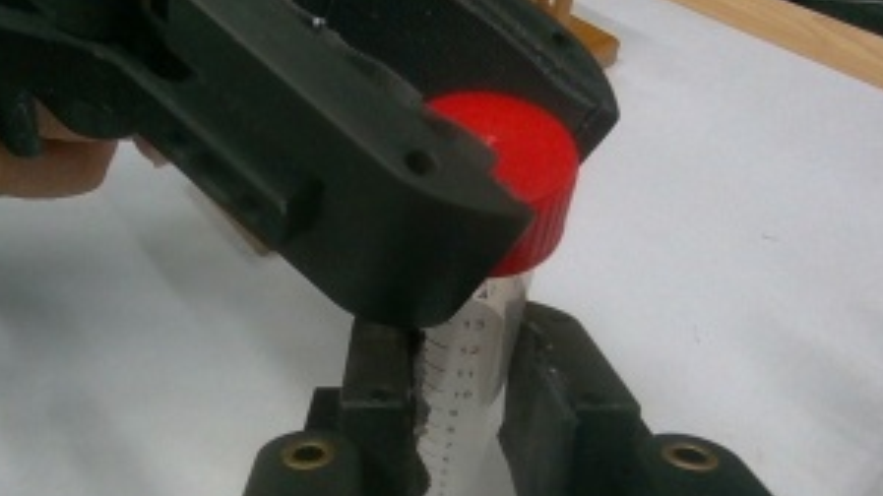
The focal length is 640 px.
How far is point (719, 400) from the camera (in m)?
0.235
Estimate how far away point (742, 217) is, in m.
0.292
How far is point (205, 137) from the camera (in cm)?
6.6
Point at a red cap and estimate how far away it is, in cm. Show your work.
Pixel: (530, 143)
Endpoints: (491, 94), (549, 252)
Size in pixels = sqrt((549 - 491)^2 + (252 - 94)^2) = 168 px
Actual size: about 2.1 cm
Distance from the camera = focal length * actual size / size in pixels = 640 * 2.1 / 168 = 8.0 cm
